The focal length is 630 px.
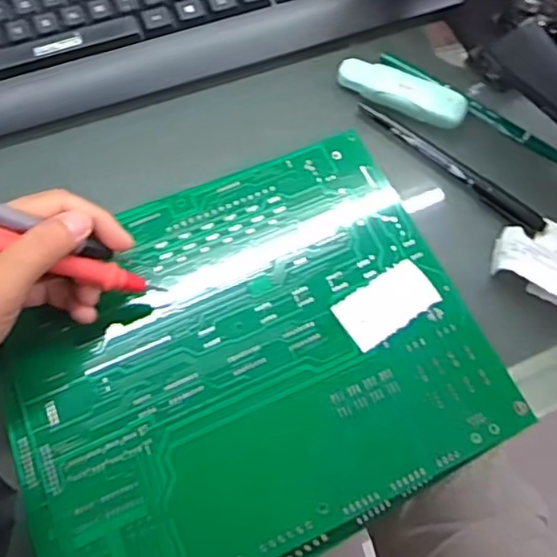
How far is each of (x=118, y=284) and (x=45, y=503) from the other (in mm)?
112

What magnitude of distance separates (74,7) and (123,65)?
2.14 inches

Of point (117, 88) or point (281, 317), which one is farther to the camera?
point (117, 88)

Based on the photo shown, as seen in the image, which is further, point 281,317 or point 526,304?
point 526,304

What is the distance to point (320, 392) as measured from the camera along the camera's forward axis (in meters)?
0.35

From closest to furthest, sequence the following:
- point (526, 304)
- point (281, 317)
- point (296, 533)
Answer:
point (296, 533)
point (281, 317)
point (526, 304)

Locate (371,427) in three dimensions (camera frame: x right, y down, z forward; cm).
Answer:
(4.7, 7.7, 35.3)

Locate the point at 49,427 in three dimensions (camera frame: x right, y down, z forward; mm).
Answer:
(-121, 78, 331)

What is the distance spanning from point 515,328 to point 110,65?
1.017 ft

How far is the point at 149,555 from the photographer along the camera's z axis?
1.046 feet

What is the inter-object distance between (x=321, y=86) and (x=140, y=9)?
0.14 metres

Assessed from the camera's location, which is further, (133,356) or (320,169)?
(320,169)

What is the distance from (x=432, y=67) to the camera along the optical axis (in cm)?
47.0

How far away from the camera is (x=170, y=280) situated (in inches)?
14.36

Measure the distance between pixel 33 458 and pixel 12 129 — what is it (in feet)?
0.69

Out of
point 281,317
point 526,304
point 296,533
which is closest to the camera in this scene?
point 296,533

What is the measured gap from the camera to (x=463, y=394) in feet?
1.20

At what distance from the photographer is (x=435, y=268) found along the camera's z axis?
386 mm

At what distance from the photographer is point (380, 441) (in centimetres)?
35.1

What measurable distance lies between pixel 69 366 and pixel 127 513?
0.08m

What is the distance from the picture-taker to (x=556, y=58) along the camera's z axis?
1.203 feet

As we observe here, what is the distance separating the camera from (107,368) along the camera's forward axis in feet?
1.14

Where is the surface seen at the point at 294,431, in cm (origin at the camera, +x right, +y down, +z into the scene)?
(0.7, 7.9, 35.0)
